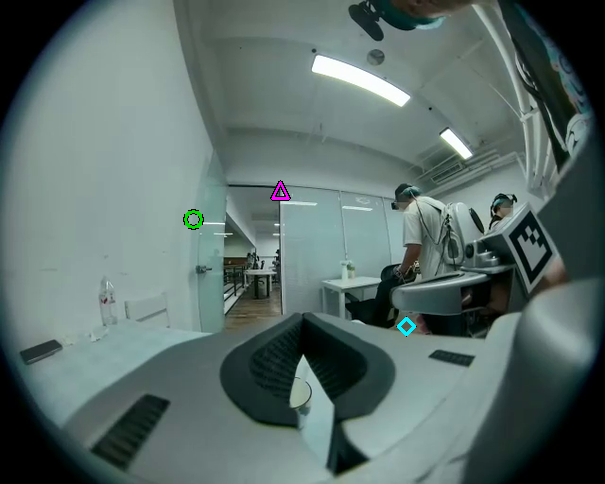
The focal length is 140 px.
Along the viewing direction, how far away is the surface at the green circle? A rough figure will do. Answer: Looks like 4 ft.
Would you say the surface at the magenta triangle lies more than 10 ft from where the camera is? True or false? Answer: false
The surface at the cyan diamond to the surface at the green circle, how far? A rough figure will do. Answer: It comes to 10 ft.
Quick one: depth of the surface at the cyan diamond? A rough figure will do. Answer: I'd estimate 5 ft.
